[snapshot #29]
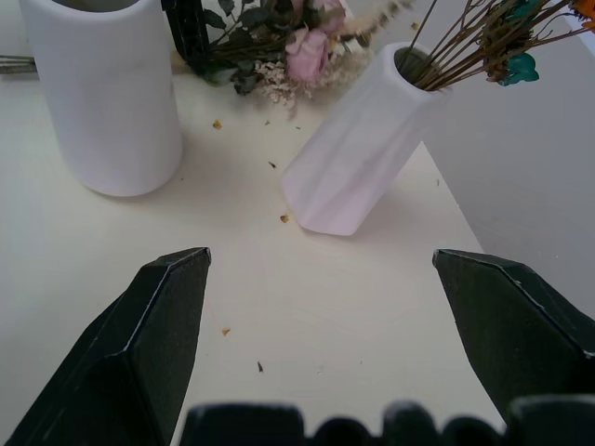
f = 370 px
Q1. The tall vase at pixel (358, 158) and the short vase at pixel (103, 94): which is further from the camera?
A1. The tall vase

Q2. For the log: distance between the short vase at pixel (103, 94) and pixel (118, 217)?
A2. Around 4.1 in

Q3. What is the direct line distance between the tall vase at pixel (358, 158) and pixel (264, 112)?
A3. Around 5.9 in

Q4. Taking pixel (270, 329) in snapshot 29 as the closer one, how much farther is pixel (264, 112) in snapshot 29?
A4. Around 3.1 in

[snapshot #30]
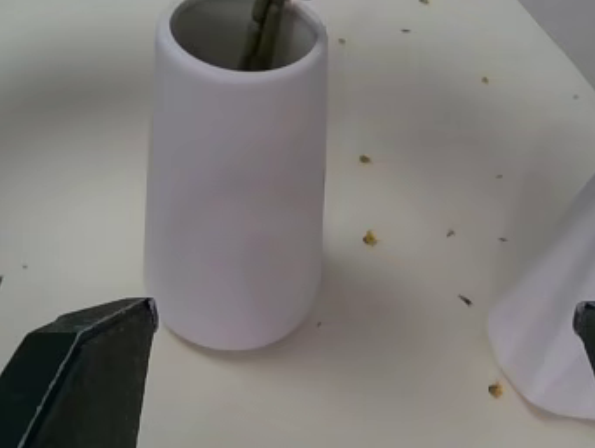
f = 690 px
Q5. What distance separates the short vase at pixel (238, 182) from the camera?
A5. Around 9.3 in

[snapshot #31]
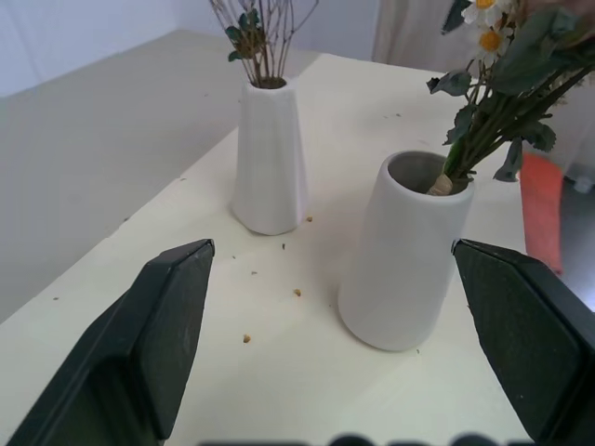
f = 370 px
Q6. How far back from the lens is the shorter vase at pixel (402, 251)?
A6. Around 8.9 in

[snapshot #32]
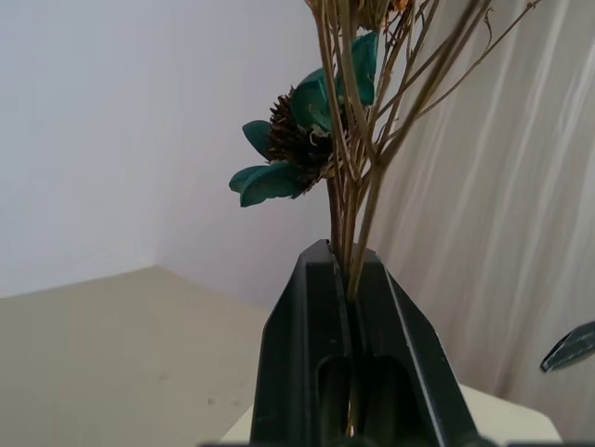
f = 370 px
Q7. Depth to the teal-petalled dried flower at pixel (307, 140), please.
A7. Around 3.7 in

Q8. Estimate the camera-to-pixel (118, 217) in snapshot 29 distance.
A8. Around 10.2 in

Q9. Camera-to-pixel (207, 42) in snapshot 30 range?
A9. Around 9.8 in

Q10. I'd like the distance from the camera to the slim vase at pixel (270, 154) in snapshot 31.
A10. Around 12.7 in

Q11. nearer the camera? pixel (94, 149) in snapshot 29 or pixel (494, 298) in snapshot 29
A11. Pixel (494, 298) in snapshot 29

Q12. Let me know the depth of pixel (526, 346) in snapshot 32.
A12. Around 39.0 in

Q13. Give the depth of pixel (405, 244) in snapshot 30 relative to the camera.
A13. Around 14.3 in

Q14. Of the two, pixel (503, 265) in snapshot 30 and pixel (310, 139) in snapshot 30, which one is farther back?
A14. Pixel (503, 265) in snapshot 30

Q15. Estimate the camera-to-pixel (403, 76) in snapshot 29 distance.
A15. Around 8.0 in

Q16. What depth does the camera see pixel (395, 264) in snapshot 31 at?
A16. Around 9.2 in

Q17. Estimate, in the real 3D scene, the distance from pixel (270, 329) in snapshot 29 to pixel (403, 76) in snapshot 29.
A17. Around 7.4 in

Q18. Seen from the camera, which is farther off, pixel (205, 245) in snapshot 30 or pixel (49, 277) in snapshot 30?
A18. Pixel (49, 277) in snapshot 30

